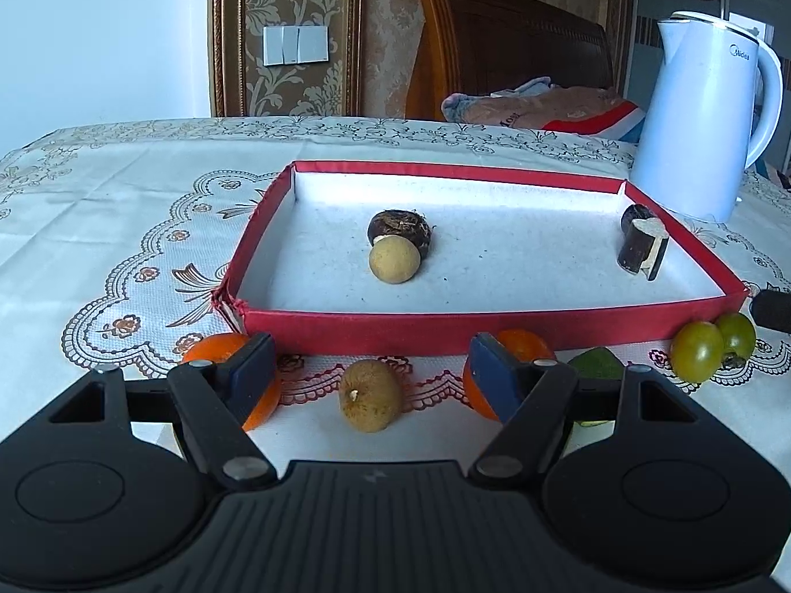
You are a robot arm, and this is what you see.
[request] narrower than 2.4 inches, the small tan-brown round fruit at (x=369, y=395)?
(A) Yes
(B) No
[reply] A
[request] Camera-to-small tan-brown round fruit at (x=369, y=395) range?
(A) 6.3 inches
(B) 4.3 inches
[reply] A
[request] dist the small tan-brown round fruit at (x=369, y=395) to the embroidered white tablecloth at (x=60, y=257)?
(A) 23.2 inches
(B) 6.7 inches
(C) 15.3 inches
(D) 10.1 inches
[reply] D
[request] what is distance of the embroidered white tablecloth at (x=60, y=257) to the camera
(A) 21.6 inches
(B) 10.3 inches
[reply] B
